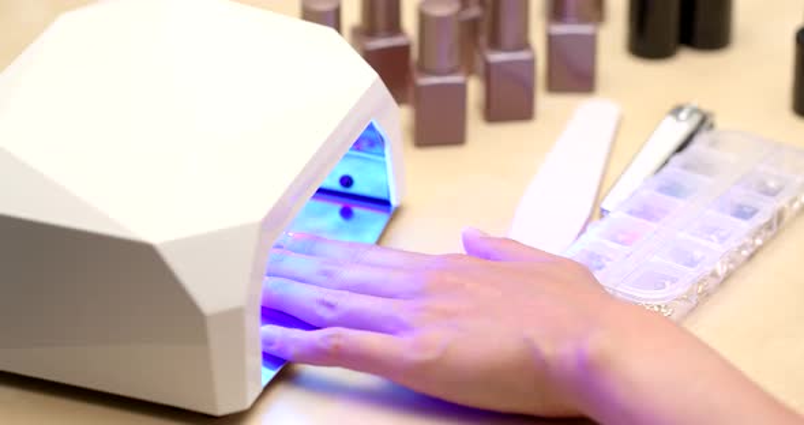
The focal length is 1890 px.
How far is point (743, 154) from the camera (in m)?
0.98
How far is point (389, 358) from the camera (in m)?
0.83
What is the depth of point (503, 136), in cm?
105.0
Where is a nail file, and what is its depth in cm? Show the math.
Location: (567, 180)
Endpoints: (533, 247), (608, 101)
Apparent size = sqrt((608 - 533)^2 + (247 - 101)^2) = 164 px
True size ≈ 8.5 cm
Distance from the camera = focal length * true size / apparent size = 1890 * 8.5 / 164 = 98.0 cm
